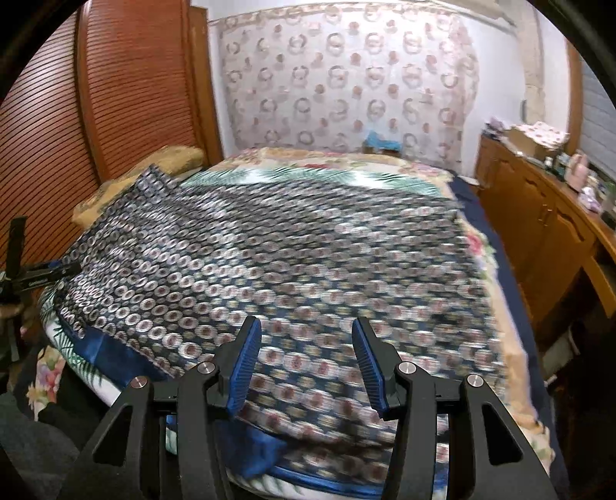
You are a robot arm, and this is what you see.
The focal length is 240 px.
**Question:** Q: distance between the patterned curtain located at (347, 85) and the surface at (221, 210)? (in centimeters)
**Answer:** 190.3 cm.

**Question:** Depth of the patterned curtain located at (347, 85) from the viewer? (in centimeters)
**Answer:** 156.5 cm.

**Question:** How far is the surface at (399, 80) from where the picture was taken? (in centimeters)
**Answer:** 140.6 cm.

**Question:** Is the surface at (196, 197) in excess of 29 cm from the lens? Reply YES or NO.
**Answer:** YES.

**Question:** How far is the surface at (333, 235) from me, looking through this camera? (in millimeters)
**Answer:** 289 mm.

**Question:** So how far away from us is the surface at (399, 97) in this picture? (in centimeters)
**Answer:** 150.6 cm.

